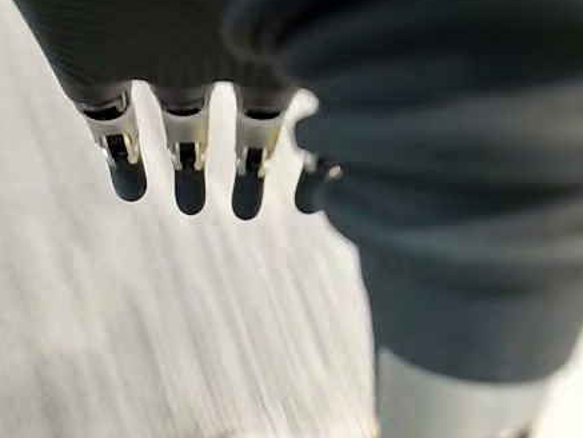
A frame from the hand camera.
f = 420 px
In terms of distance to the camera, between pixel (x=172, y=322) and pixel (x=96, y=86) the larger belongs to pixel (x=172, y=322).
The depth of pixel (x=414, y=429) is 10.6 cm.
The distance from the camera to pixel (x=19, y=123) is 56.8 cm.
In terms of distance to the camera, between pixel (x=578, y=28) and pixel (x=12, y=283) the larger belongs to pixel (x=12, y=283).
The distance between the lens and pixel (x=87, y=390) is 51.0 cm.
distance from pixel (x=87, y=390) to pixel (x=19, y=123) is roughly 37.8 cm
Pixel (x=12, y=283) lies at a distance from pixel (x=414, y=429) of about 54.5 cm.
